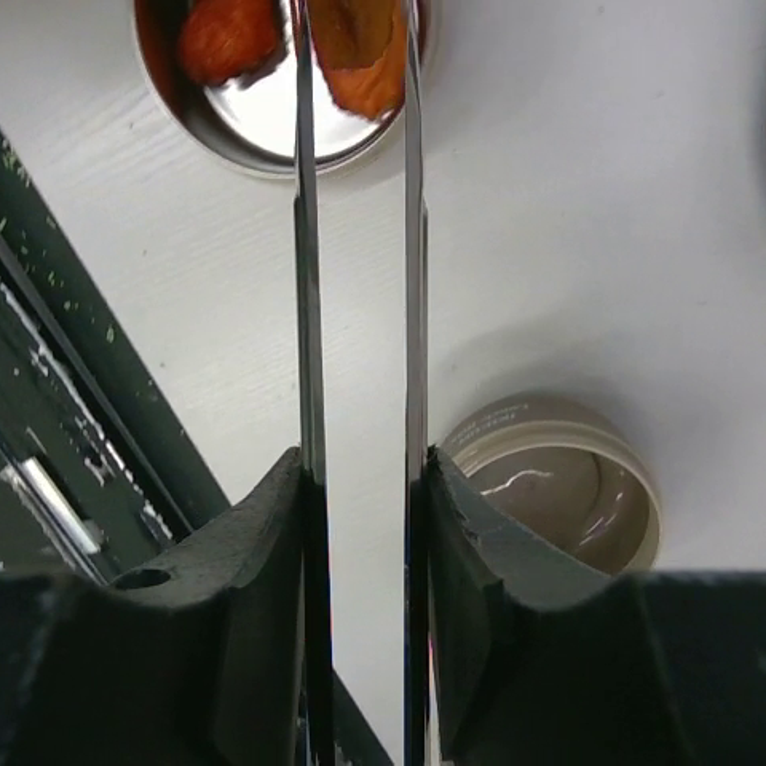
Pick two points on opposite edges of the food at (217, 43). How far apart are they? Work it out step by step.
Real size: about 4.1 cm
Edges: (179, 43), (283, 43)
Apparent size = 283 - 179 = 104 px
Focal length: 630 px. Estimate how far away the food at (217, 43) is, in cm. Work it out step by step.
Depth = focal length * real size / apparent size = 630 * 4.1 / 104 = 24.8 cm
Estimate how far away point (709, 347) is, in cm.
30.9
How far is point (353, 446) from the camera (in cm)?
34.3
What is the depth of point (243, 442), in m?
0.35
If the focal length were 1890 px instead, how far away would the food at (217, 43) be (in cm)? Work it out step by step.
Depth = focal length * real size / apparent size = 1890 * 4.1 / 104 = 74.5 cm
